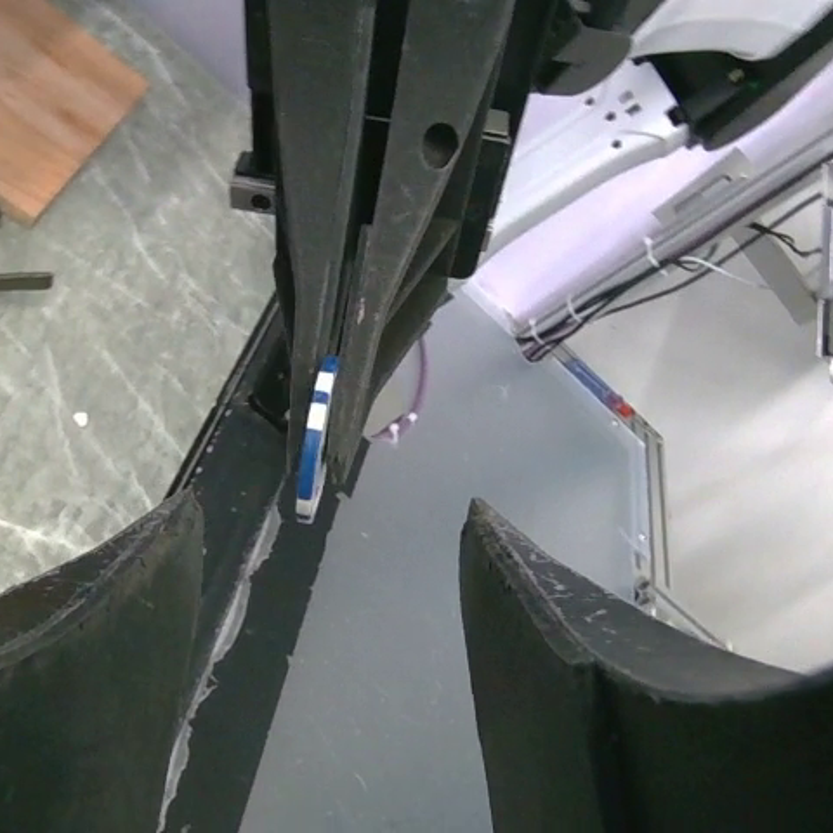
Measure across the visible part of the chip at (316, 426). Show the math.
Physical size ≈ 3.8 cm
Endpoints: (304, 519), (326, 355)
Apparent size = √((326 − 304)² + (519 − 355)²) = 165 px
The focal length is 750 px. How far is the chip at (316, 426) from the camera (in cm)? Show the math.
Depth = focal length × physical size / apparent size = 750 × 3.8 / 165 = 17.3 cm
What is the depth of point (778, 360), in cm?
115.1
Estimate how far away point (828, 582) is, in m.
1.52
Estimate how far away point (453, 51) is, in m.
0.16
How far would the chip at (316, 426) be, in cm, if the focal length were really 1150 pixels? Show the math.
Depth = focal length × physical size / apparent size = 1150 × 3.8 / 165 = 26.5 cm
